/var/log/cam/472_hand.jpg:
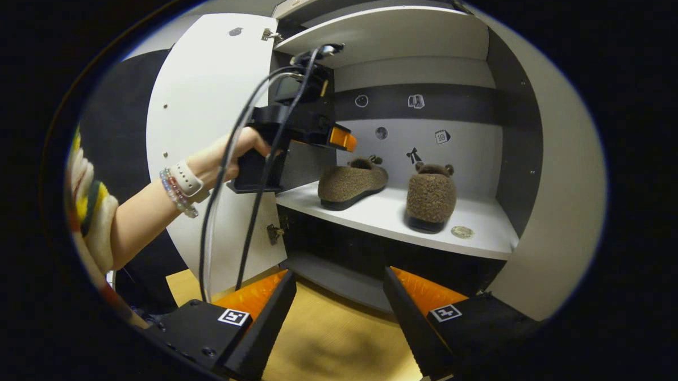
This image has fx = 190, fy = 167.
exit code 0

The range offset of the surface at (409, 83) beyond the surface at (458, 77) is 8.7 cm.
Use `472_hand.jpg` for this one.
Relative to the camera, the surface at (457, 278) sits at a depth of 31.3 cm.
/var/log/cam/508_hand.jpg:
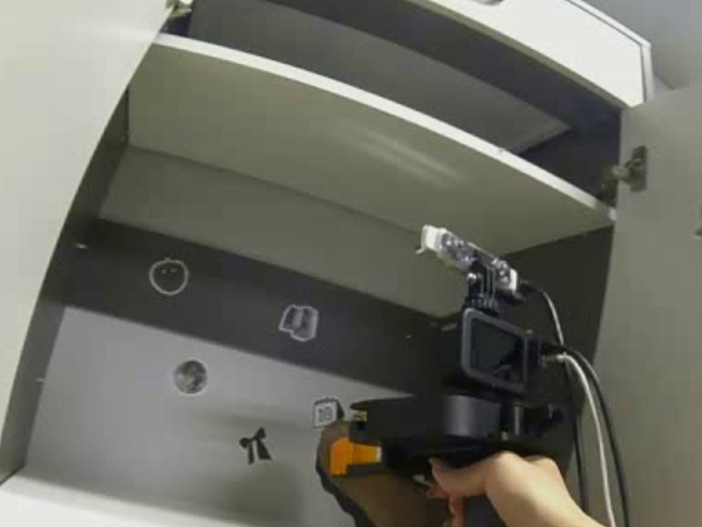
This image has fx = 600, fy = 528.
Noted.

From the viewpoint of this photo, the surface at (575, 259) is 61.0 cm away.
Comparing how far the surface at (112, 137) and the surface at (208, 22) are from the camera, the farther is the surface at (208, 22).
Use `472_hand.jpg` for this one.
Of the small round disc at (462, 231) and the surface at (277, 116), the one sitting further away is the small round disc at (462, 231).
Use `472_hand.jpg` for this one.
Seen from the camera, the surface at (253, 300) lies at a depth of 8.4 cm.
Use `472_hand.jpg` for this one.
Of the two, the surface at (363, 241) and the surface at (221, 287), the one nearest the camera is the surface at (221, 287).
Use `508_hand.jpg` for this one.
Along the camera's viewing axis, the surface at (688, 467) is 34.7 cm out.
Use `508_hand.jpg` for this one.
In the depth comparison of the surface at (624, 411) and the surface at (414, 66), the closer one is the surface at (624, 411).
